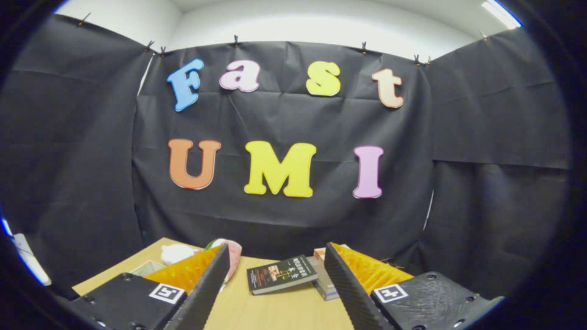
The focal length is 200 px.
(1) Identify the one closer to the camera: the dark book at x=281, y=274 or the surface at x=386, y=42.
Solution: Should be the dark book at x=281, y=274.
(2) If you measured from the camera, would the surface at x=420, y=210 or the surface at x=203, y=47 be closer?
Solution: The surface at x=420, y=210 sits closer.
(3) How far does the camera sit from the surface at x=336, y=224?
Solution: It's about 0.966 meters away.
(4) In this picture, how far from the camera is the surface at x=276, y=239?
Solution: Roughly 0.967 meters from the viewpoint.
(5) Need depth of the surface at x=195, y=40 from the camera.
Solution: 1.117 meters or so.
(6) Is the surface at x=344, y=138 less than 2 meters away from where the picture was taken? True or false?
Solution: true
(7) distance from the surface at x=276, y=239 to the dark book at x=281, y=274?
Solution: About 0.326 meters.
